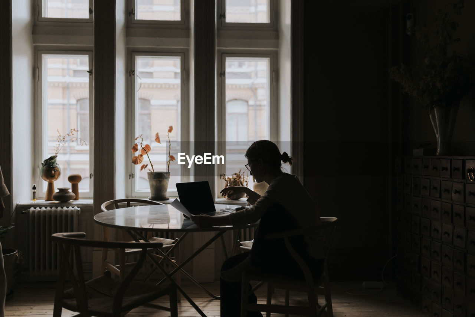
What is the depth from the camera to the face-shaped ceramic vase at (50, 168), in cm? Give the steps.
Edges: (52, 155), (51, 181)
Physical size across the view ≈ 26.3 cm
Size in the image = √((52 - 51)² + (181 - 155)²) = 26 px
Focal length ≈ 390 px
Depth = focal length × physical size / size in the image = 390 × 26.3 / 26 = 394.5 cm
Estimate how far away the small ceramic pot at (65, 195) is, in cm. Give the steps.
Edges: (52, 195), (75, 195)
Physical size across the view ≈ 22.8 cm
Size in the image = 75 - 52 = 23 px
Depth = focal length × physical size / size in the image = 390 × 22.8 / 23 = 386.6 cm
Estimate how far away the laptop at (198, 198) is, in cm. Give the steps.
Edges: (178, 198), (213, 198)
Physical size across the view ≈ 22.3 cm
Size in the image = 213 - 178 = 35 px
Depth = focal length × physical size / size in the image = 390 × 22.3 / 35 = 248.5 cm
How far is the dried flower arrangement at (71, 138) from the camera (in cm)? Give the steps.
Edges: (56, 144), (87, 144)
Physical size across the view ≈ 34.2 cm
Size in the image = 87 - 56 = 31 px
Depth = focal length × physical size / size in the image = 390 × 34.2 / 31 = 430.3 cm
